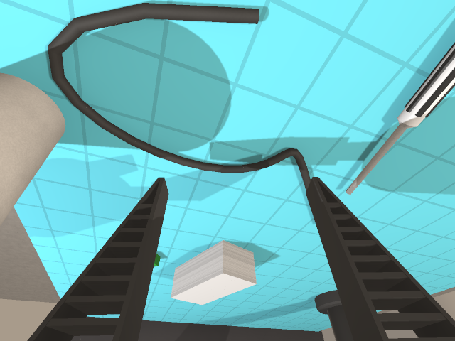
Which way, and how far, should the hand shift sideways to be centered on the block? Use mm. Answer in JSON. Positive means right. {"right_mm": -22}
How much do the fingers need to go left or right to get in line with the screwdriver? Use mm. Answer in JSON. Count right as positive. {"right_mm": 109}
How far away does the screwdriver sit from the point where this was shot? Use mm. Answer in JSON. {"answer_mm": 132}
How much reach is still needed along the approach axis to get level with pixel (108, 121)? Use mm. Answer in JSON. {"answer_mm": 35}
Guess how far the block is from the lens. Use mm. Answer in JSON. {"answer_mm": 242}
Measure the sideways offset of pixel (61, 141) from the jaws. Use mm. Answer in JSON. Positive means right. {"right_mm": -127}
